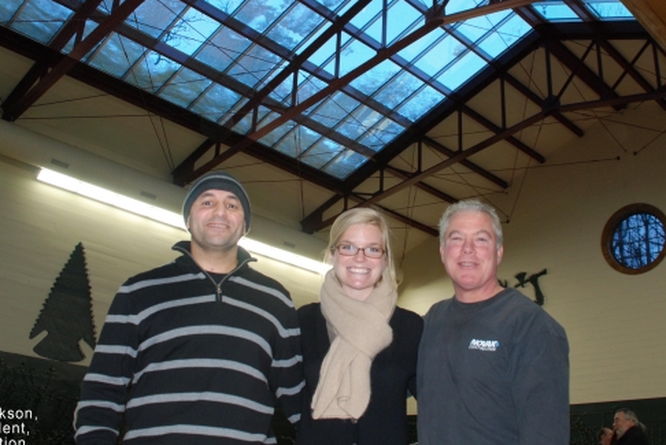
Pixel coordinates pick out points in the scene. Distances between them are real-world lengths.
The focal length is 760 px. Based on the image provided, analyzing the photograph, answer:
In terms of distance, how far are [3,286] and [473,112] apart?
994cm

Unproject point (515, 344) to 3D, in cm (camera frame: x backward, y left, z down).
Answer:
(-211, -51, 34)

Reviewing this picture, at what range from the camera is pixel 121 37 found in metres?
13.3

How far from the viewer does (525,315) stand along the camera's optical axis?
7.01 ft

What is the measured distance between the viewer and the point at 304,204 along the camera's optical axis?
18.5 m

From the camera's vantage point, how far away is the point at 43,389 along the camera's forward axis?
13558 millimetres

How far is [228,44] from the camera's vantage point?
13.6 metres

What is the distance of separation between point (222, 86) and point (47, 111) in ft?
10.9

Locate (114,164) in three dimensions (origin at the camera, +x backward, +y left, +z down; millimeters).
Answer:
(-14730, 4190, -1111)

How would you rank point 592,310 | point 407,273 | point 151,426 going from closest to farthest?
point 151,426, point 592,310, point 407,273

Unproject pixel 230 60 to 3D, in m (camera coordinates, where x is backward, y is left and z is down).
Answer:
(-14.04, 1.88, -3.00)

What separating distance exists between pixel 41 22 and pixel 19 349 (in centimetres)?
568

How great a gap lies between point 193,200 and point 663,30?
285 centimetres

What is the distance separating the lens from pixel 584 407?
15.2 metres

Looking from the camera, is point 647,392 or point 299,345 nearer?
point 299,345

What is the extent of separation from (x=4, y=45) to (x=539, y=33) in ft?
33.1

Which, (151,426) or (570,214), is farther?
(570,214)

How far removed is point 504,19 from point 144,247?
8532 millimetres

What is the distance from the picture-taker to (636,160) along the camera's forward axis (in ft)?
52.7

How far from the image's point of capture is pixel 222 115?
51.2 feet

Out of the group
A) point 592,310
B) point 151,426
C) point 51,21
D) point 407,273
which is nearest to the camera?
point 151,426

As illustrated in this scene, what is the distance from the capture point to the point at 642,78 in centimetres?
1521

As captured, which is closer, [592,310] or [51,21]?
[51,21]
